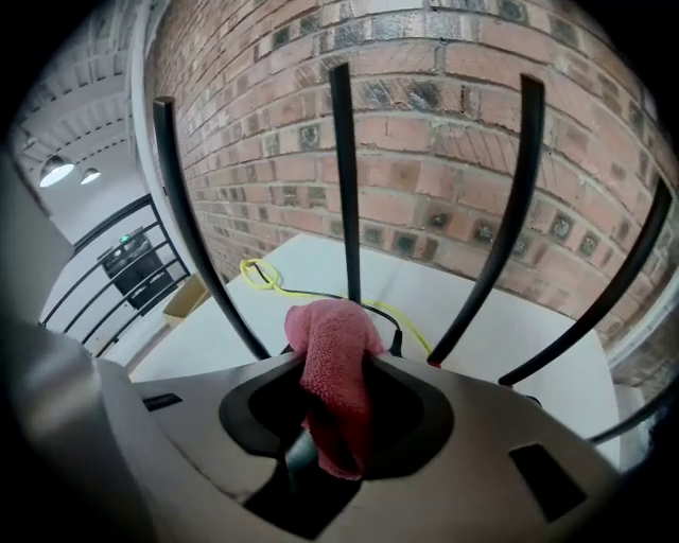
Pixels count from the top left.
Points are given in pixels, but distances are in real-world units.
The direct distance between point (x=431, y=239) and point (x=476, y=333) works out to 170 millimeters.
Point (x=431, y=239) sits 260 millimeters from the camera.
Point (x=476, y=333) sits 176 millimeters from the camera.
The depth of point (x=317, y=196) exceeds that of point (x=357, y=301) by 194 millimeters.
